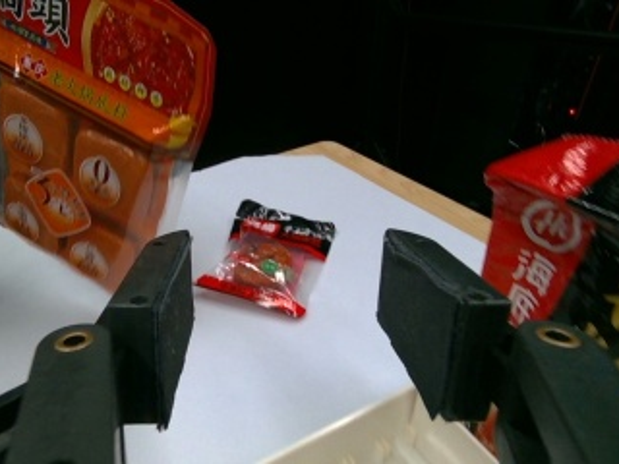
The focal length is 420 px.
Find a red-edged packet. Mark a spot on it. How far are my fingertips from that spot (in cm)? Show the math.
Where the fingertips would meet: pixel (284, 256), depth ≈ 11.2 cm
Red-edged packet: pixel (267, 269), depth ≈ 40.8 cm
Forward = object depth - fingertip depth = 40.8 - 11.2 = 29.6 cm
Right of the fingertips ≈ 0.8 cm
Down from the fingertips ≈ 3.0 cm
Straight-line distance = √(forward² + right² + down²) = √(29.6² + 0.8² + 3.0²) = 29.8 cm
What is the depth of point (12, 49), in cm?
28.6
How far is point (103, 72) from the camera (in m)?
0.265
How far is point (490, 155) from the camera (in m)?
1.501
